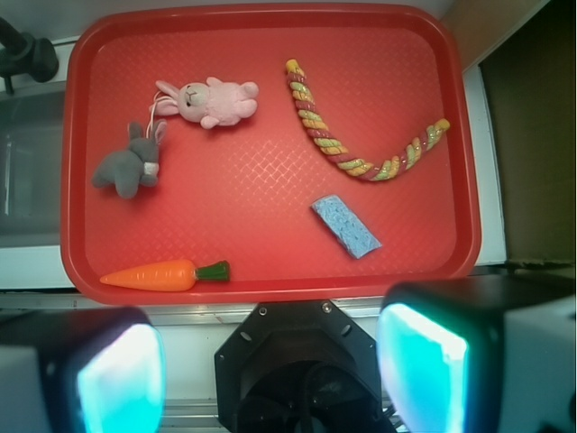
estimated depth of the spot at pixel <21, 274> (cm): 29
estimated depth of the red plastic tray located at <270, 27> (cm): 32
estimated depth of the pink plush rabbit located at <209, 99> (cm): 28
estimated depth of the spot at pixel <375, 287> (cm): 29
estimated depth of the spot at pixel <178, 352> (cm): 29
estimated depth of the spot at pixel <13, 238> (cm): 30
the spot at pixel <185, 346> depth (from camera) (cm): 29
